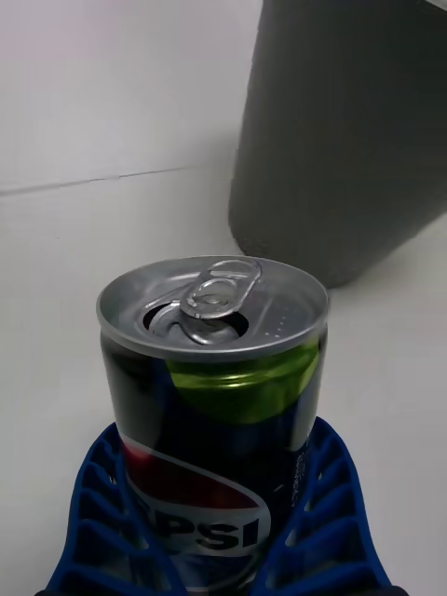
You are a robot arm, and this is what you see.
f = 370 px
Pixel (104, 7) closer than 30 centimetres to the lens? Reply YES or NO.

NO

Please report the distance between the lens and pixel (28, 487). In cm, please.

roughly 22.7 centimetres

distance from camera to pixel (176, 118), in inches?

roughly 16.1 inches

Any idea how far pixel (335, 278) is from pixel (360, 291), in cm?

roughly 4.8 centimetres

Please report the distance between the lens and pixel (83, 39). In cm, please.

roughly 44.2 centimetres

